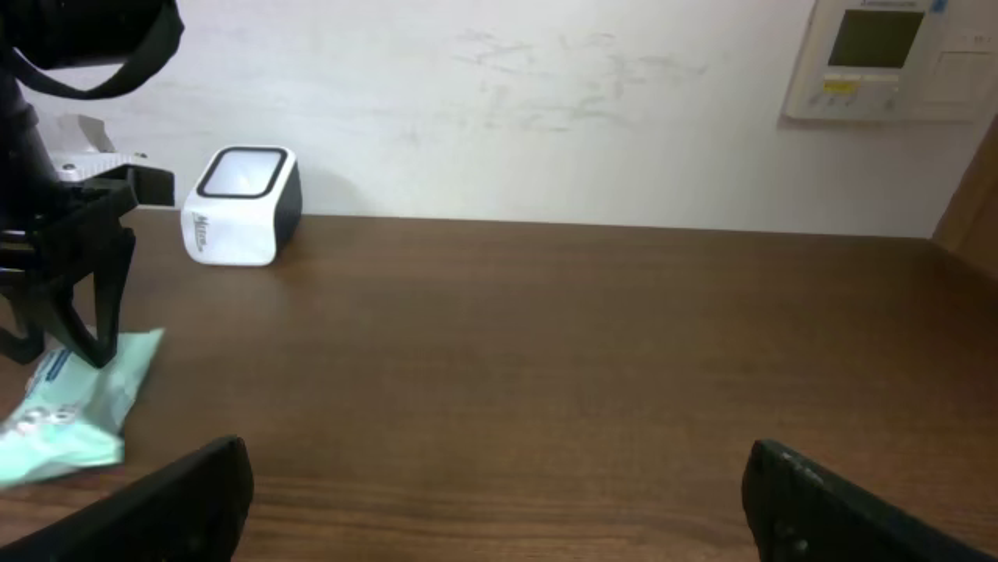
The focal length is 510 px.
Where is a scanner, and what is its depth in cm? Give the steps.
Position in the image: (242, 203)
Opposite edges: (183, 206), (301, 206)
Apparent span = 301 - 183 = 118 px
Physical span ≈ 11.8 cm
Distance = focal length · physical span / apparent span = 510 · 11.8 / 118 = 51.0 cm
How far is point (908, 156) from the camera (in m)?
0.596
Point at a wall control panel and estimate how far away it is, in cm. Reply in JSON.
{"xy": [880, 56], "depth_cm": 54.4}
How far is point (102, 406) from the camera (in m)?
0.297
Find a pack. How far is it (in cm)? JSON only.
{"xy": [78, 409], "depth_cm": 27.9}
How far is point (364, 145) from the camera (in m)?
0.590
